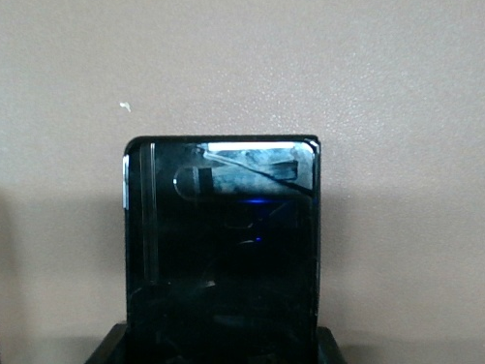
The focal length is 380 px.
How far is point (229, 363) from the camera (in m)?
0.13
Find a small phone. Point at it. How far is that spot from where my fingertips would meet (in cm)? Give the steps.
Where the fingertips would meet: at (222, 340), depth ≈ 16.4 cm
Small phone: at (222, 209), depth ≈ 12.8 cm
Forward = object depth - fingertip depth = 12.8 - 16.4 = -3.6 cm
Right of the fingertips ≈ 0.2 cm
Down from the fingertips ≈ -5.9 cm
Distance = √(forward² + right² + down²) = √((-3.6)² + 0.2² + (-5.9)²) = 6.9 cm
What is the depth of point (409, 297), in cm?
14.2
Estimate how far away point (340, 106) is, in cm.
13.8
